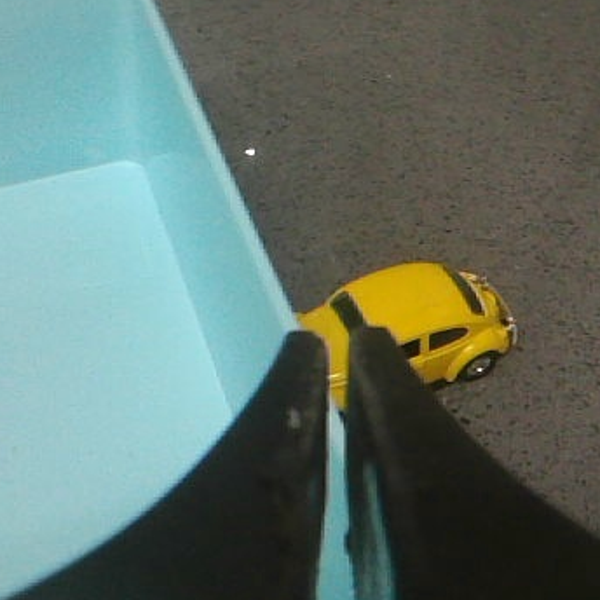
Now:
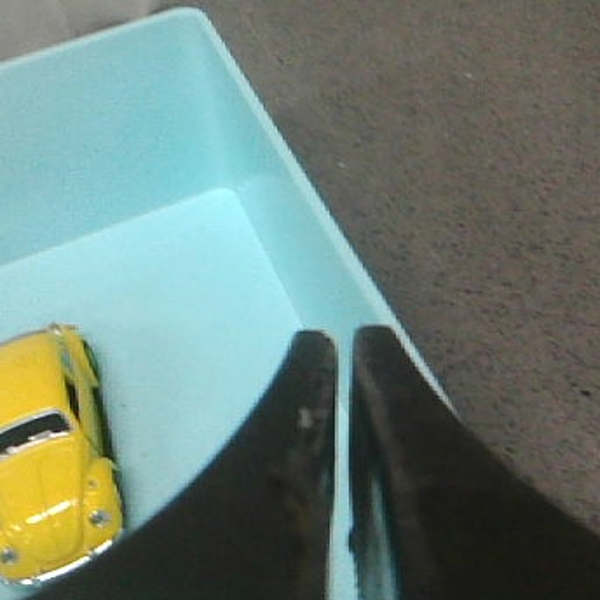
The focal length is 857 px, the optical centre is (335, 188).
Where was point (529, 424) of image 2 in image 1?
hidden
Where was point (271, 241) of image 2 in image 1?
[173, 227]
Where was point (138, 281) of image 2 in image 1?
[25, 249]
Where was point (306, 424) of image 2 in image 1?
on the gripper
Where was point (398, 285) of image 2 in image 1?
[296, 286]
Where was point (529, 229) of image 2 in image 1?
[430, 244]
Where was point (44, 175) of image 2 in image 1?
out of view
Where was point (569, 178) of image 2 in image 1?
[474, 198]
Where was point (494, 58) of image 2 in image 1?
[416, 63]
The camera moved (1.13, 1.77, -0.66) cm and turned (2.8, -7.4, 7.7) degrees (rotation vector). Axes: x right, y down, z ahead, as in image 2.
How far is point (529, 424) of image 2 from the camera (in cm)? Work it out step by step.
Match in image 1: hidden, so can't triangulate
Estimated depth: about 32.8 cm
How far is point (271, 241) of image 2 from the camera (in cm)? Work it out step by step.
Match in image 1: (173, 227)
Lens distortion: small
Without the rotation = (173, 227) rotated by (-2.8, 7.4, -7.7) degrees = (294, 282)
Parallax in y = 282 - 241 = 41 px
Pixels from centre = 282 - 188 = 94 px
Depth = (focal length * move down - pixels from centre * move ahead) / parallax = (857 * 1.77 - 94 * (-0.66)) / 41 = (1516.89 - (-62.04)) / 41 = 1578.93 / 41 = 38.5 cm
